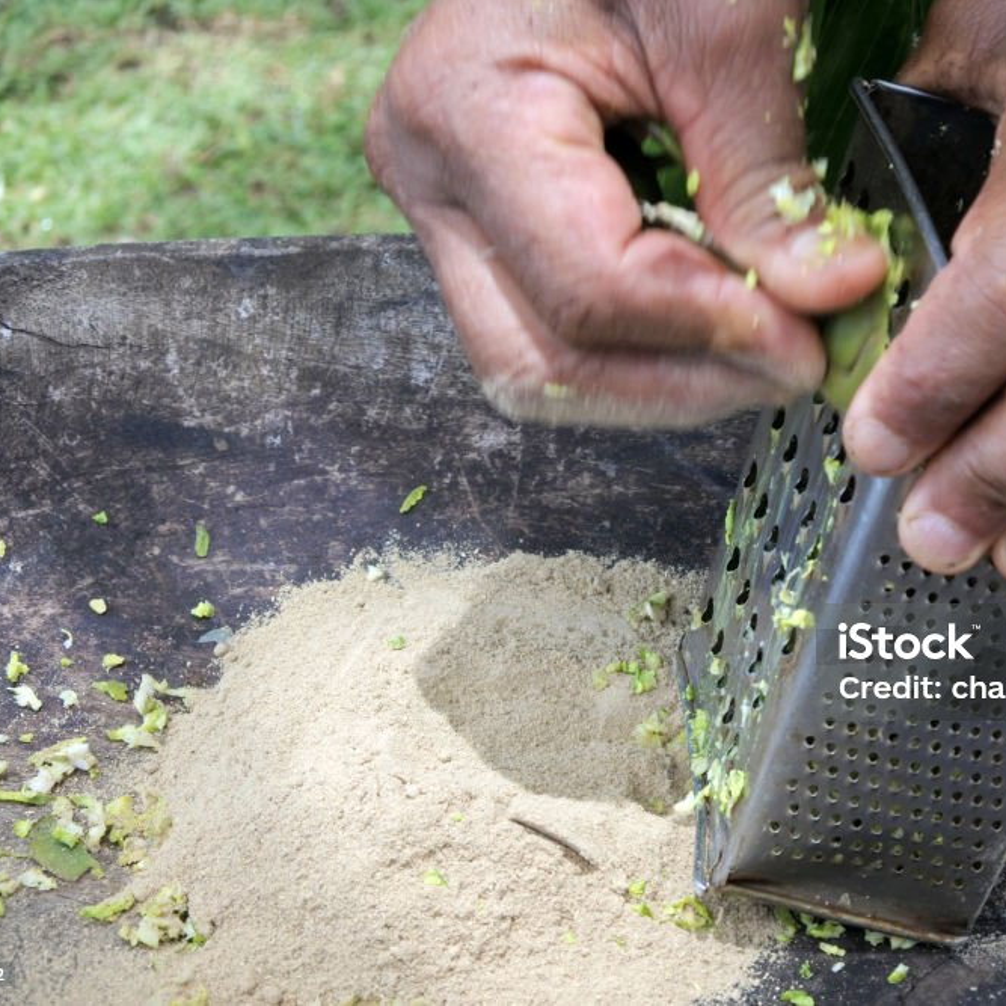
**Question:** Depth estimate for the metal box grater, please. Give it in centimeters. Just the number.
**Answer:** 49

